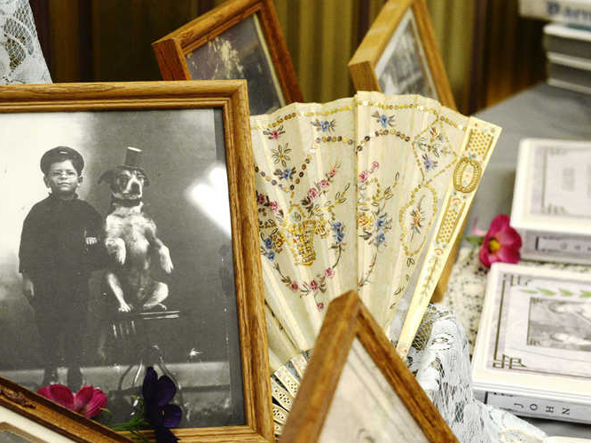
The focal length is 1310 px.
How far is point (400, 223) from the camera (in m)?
1.022
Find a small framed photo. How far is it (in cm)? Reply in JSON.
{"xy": [112, 246], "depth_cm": 94.2}
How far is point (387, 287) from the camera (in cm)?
100.3
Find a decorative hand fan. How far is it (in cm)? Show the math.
Position in the image: (358, 215)
Opposite edges: (275, 425), (424, 98)
Size in pixels = sqrt((424 - 275)^2 + (425 - 98)^2) = 359 px
Real size: about 28.3 cm
Distance = focal length * real size / size in pixels = 1310 * 28.3 / 359 = 103.3 cm
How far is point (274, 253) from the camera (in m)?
1.024
